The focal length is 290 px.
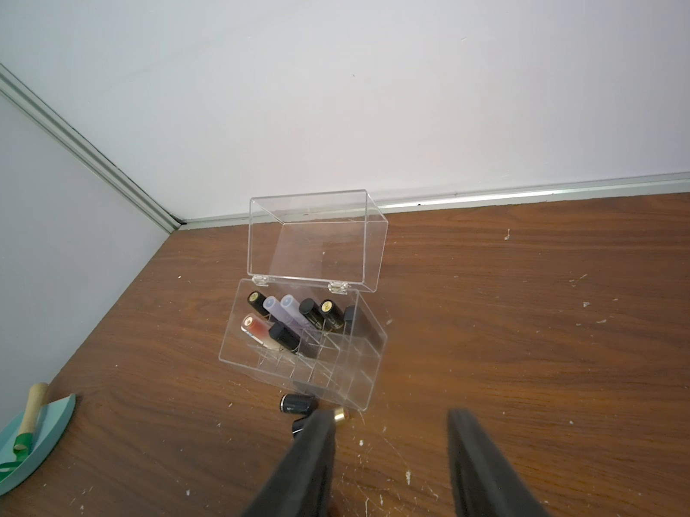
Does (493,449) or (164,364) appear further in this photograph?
(164,364)

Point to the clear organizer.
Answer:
(353,394)

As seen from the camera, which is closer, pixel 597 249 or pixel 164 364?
pixel 597 249

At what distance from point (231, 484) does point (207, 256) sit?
44.9cm

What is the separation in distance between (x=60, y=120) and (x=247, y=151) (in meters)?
0.405

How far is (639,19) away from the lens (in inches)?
9.40

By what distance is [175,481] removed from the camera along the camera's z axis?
14.94 inches

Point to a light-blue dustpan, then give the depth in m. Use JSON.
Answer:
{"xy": [53, 420], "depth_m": 0.528}

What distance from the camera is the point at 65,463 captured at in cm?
47.4

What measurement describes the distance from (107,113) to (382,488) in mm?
739

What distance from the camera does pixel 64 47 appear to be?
0.508m

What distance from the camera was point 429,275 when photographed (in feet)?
1.329

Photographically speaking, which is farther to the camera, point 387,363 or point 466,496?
point 387,363

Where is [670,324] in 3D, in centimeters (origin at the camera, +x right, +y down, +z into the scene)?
(32.7, 6.2, 25.3)

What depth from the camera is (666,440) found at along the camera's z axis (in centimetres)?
21.0

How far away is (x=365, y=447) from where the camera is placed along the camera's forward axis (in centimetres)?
30.9

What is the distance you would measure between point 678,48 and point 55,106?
37.76 inches

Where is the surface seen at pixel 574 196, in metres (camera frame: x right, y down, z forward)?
(0.328, -0.083, 0.378)

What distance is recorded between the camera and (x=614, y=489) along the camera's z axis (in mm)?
208
